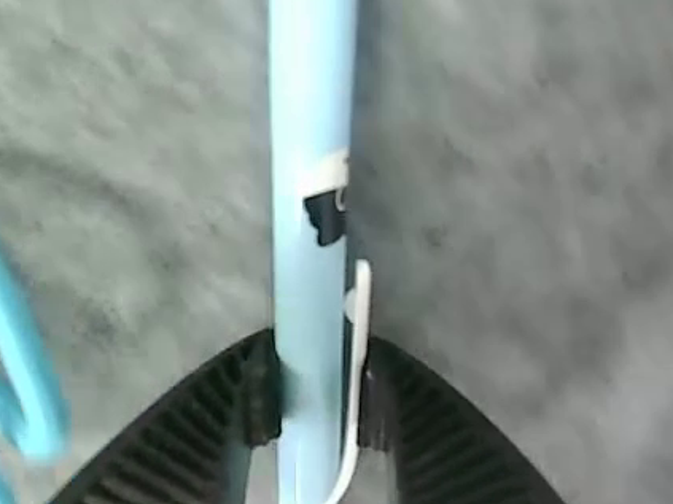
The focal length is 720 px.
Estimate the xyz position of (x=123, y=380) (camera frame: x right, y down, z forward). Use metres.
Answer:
(-0.039, 0.023, 0.133)

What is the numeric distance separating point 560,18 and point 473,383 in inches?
2.49

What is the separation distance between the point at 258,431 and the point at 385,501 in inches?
1.48

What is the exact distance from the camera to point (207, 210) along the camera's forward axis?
4.63 inches

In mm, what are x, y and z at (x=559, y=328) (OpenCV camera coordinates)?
(38, 13, 122)

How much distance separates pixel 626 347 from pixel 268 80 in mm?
75

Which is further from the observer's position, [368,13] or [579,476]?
[579,476]

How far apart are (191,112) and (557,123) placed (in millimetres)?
56

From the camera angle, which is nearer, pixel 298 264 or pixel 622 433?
pixel 298 264

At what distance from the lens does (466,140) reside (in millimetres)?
110

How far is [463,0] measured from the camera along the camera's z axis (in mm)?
101

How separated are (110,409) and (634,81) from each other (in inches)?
4.18

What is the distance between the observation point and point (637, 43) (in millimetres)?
102

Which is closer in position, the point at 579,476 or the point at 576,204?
the point at 576,204

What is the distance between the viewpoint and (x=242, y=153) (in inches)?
4.45

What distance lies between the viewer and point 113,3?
105mm

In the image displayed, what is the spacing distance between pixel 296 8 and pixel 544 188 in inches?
1.88

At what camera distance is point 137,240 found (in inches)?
4.75

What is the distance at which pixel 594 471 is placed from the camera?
0.134m

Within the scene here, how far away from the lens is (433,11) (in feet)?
0.336

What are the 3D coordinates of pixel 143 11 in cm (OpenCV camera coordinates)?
(-2.8, -3.5, 10.5)
